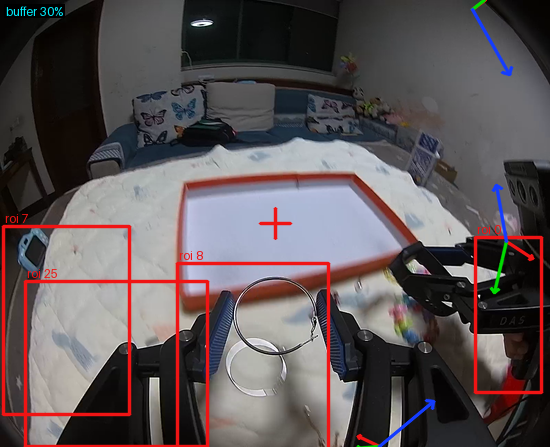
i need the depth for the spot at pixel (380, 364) 60 millimeters
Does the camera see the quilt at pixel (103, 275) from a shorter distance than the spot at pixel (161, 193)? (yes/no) yes
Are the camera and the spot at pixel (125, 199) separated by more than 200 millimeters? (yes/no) yes
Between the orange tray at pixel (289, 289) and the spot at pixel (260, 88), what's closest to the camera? the orange tray at pixel (289, 289)
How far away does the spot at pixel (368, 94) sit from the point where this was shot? 1901 millimeters
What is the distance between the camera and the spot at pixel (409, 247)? 162 millimeters
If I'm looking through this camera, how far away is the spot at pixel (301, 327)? 186 millimeters
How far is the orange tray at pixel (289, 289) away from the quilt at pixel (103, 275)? 228 millimeters
